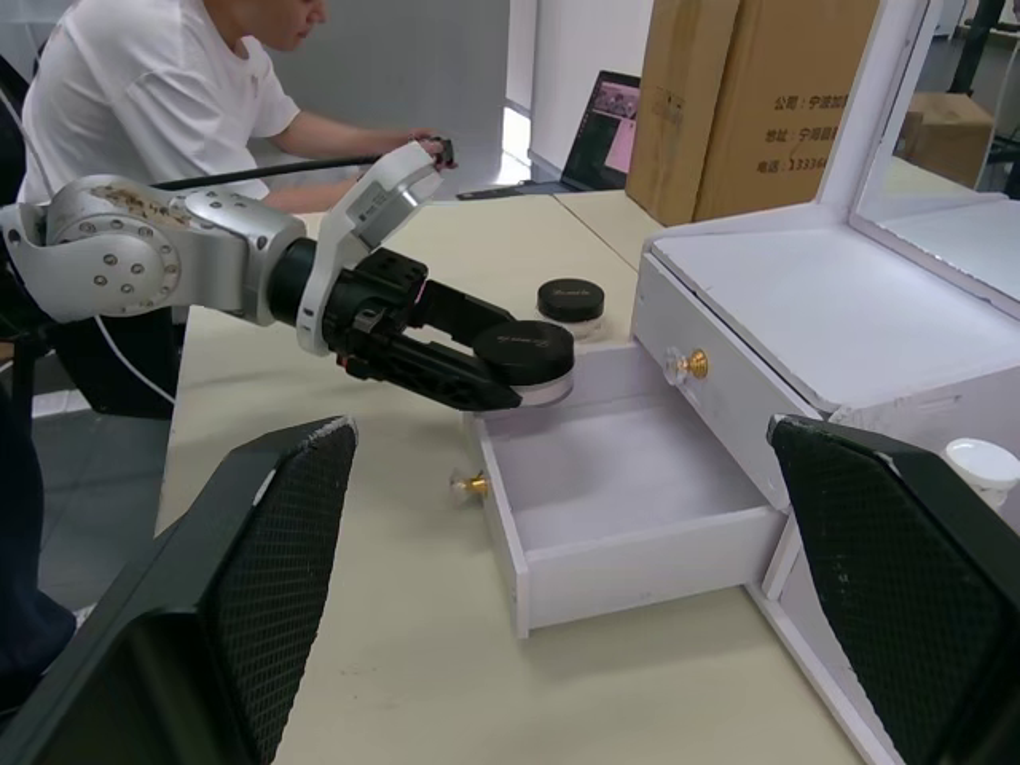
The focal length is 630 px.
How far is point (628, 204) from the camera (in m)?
0.737
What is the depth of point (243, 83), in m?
0.905
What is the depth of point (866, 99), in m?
0.325
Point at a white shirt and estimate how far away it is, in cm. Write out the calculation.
Position in the image: (144, 96)
Opposite edges: (27, 100), (275, 76)
Size in the image = sqrt((275 - 27)**2 + (100 - 76)**2) = 249 px
True size ~ 34.2 cm
Distance = focal length * true size / size in the image = 630 * 34.2 / 249 = 86.5 cm
